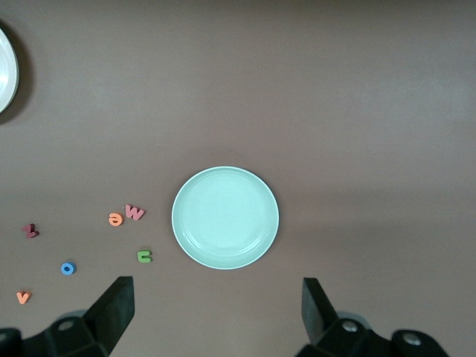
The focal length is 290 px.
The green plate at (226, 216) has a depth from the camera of 55.6 centimetres.
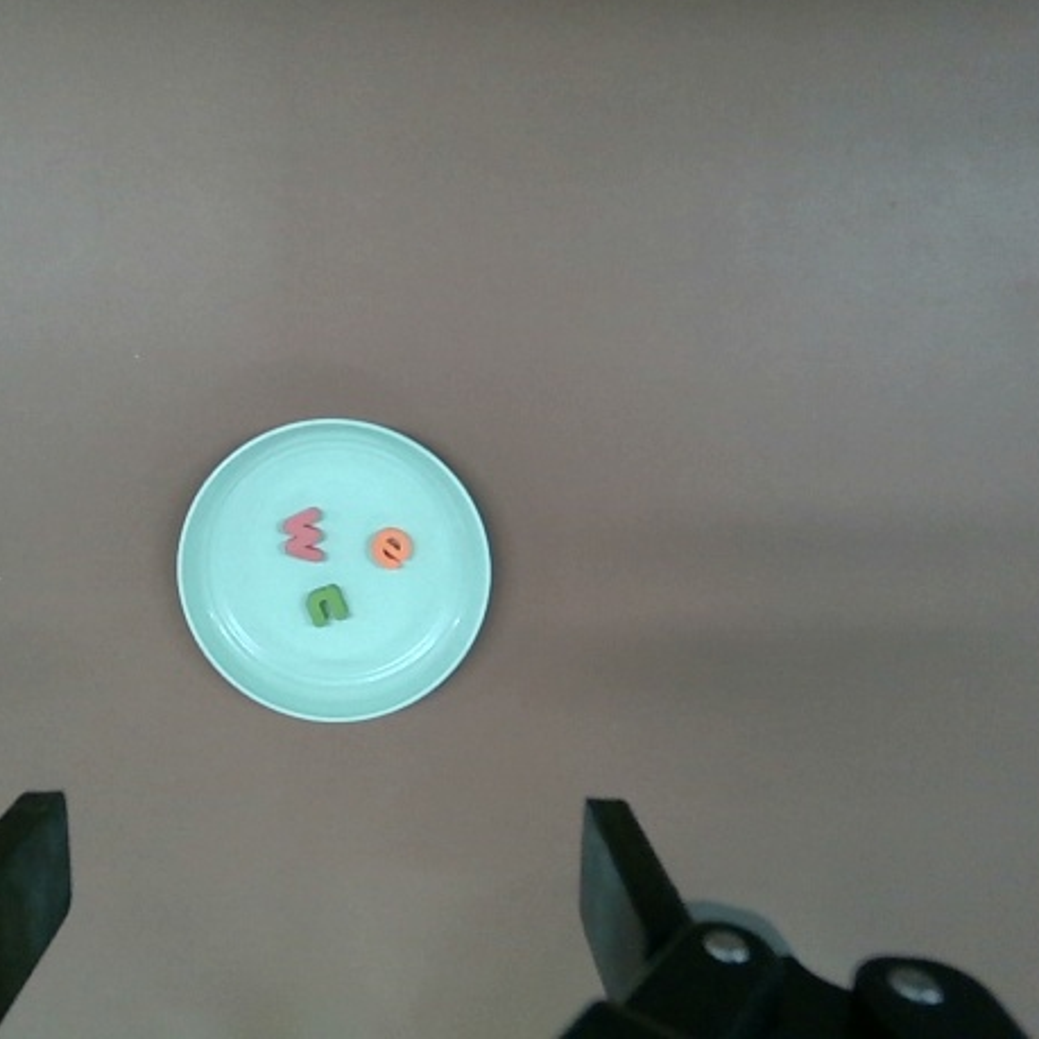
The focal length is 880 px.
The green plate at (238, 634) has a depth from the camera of 58.3 centimetres.
